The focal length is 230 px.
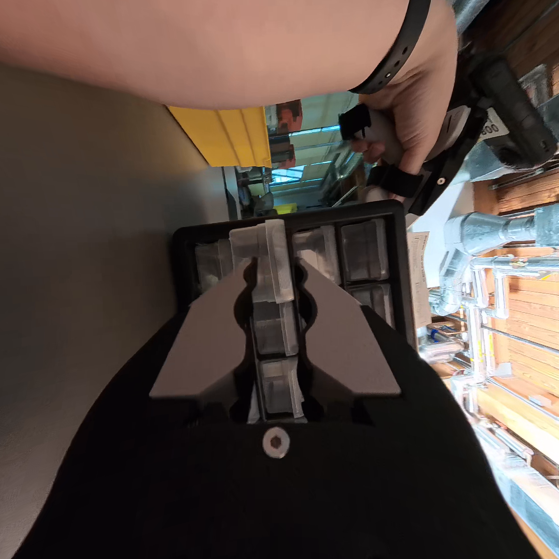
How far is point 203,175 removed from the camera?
1.173 ft

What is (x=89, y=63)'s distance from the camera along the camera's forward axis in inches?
3.31

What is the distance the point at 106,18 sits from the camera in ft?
0.243

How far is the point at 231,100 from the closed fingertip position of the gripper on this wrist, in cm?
8.9

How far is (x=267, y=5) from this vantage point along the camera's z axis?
9.3 centimetres

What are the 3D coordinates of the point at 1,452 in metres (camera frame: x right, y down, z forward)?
(-0.092, 0.057, 0.078)

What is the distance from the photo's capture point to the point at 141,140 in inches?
7.50

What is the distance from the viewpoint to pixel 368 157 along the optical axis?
245 mm

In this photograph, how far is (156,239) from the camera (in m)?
0.195

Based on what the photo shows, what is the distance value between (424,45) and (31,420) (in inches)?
11.46

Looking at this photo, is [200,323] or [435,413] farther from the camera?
[200,323]

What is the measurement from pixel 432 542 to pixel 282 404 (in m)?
0.204

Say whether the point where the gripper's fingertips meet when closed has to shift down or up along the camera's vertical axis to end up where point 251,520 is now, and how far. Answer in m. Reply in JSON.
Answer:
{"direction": "down", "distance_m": 0.054}

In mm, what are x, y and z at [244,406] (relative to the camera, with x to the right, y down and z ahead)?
(-32, 114, 210)

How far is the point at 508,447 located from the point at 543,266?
189.8cm

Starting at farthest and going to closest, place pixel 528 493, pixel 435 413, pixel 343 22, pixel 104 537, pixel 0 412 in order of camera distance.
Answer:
1. pixel 528 493
2. pixel 343 22
3. pixel 0 412
4. pixel 435 413
5. pixel 104 537

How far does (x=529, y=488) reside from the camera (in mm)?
2029

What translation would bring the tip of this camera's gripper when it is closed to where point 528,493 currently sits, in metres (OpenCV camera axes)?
(2.123, 1.838, 1.842)

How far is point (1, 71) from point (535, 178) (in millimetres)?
3644

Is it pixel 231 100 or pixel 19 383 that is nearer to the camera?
pixel 19 383

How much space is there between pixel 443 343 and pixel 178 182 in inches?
151.02

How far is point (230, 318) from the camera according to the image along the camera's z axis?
88 millimetres

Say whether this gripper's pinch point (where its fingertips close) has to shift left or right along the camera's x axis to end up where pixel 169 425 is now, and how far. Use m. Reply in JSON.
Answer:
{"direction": "left", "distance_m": 0.025}

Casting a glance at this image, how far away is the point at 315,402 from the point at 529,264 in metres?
2.625

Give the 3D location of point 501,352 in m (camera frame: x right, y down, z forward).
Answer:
(2.769, 0.911, 2.929)

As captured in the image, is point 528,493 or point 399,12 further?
point 528,493

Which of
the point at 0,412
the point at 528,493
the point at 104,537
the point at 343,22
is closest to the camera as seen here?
the point at 104,537
